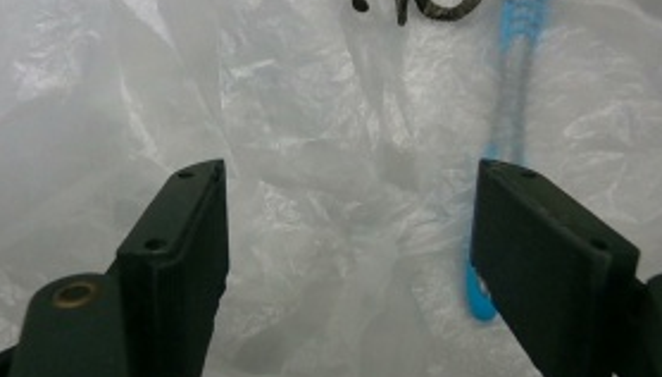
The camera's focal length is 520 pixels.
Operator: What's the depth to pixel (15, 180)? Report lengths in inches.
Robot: Roughly 6.2 in.
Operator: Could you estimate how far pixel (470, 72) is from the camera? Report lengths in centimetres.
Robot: Maybe 16.5 cm.
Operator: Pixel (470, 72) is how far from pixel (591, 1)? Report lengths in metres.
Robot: About 0.049 m, straight-line.
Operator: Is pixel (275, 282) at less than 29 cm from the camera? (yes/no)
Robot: yes
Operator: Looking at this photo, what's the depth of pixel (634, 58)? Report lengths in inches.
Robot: Close to 6.5 in.
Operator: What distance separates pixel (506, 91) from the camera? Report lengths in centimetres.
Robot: I'd say 16.2 cm.
